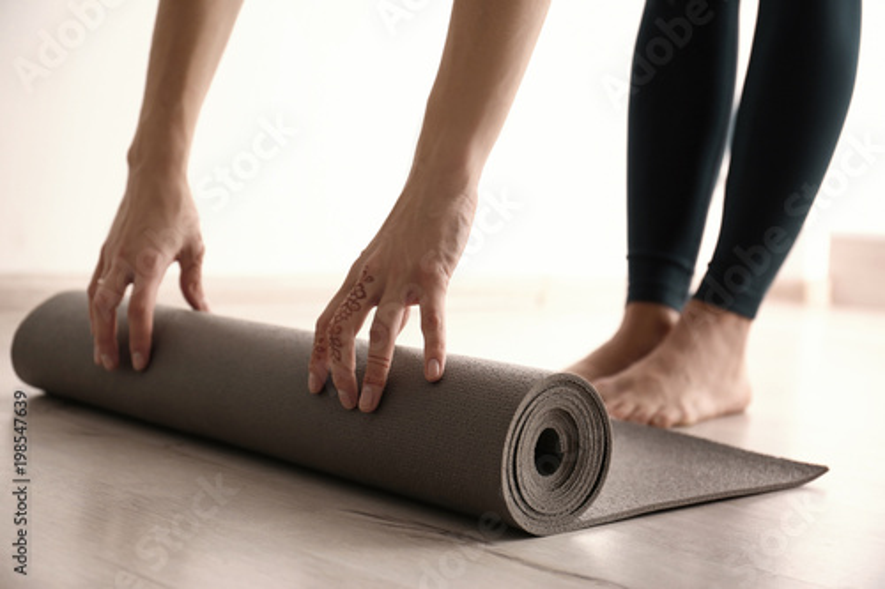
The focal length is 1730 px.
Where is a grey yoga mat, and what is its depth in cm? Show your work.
Pixel: (409, 434)
Edges: (13, 342), (813, 476)
Span in pixels = √((813 − 13)² + (476 − 342)²) = 811 px
Physical span ≈ 60.0 cm
Depth = focal length × physical span ÷ span in pixels = 1730 × 60.0 ÷ 811 = 128.0 cm
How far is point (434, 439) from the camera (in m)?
1.215
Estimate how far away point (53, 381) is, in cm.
155.1
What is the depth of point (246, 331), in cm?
140.9
